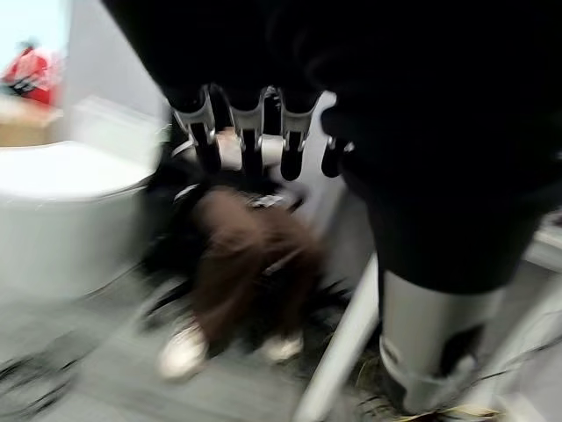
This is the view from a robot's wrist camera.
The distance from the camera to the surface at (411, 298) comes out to 77 millimetres.
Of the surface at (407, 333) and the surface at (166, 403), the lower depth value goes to the surface at (407, 333).
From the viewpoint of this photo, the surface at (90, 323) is 784 millimetres away.
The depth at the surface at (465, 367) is 84 millimetres.
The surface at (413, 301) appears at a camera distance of 77 millimetres.
